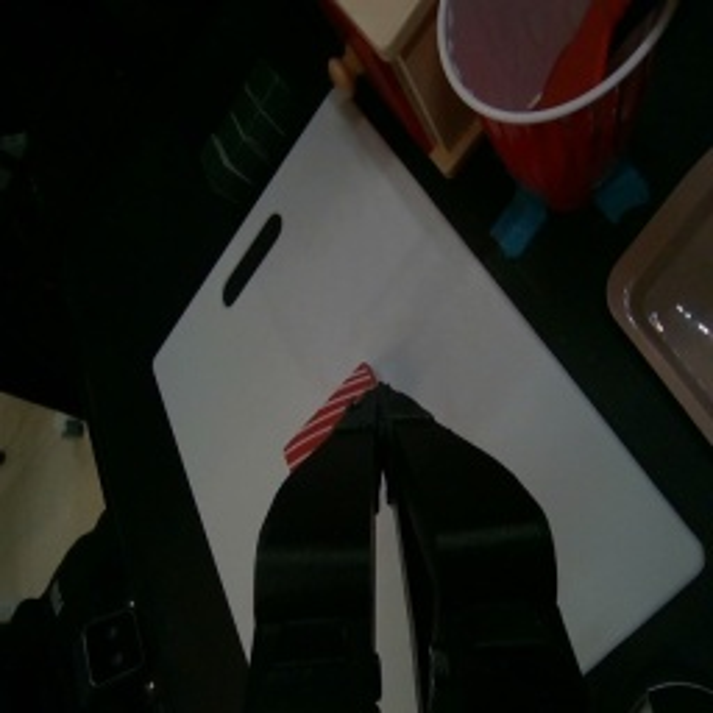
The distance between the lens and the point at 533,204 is 306 mm.
